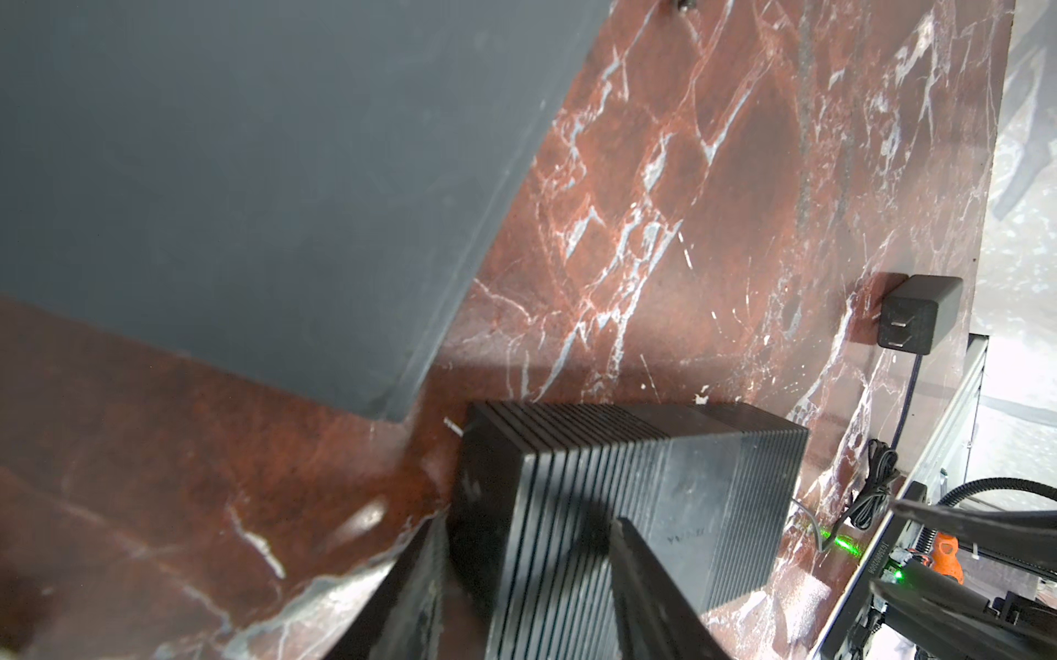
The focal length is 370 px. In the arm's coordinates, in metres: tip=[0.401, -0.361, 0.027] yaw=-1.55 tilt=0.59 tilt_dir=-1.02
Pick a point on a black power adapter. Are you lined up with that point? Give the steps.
Black power adapter: pixel (921, 311)
Spot straight below the gripper: (523, 543)
Offset right in the image ≈ 0.284 m
Offset up in the image ≈ 0.036 m
Image right, in the arm's axes = (cos(yaw), sin(yaw)) = (cos(-1.55), sin(-1.55)) = (0.021, -1.000)
Image up, in the arm's axes = (-sin(yaw), cos(yaw)) = (1.000, 0.021)
Move = offset right × image right + offset up × image up = 0.284 × (0.021, -1.000) + 0.036 × (1.000, 0.021) = (0.042, -0.283) m
Target = tip + move = (0.401, -0.361) + (0.042, -0.283) = (0.443, -0.644) m
Distance to move = √(0.042² + (-0.283)²) = 0.286 m
Lined up (within 0.02 m)? 0.286 ≥ 0.02, so no
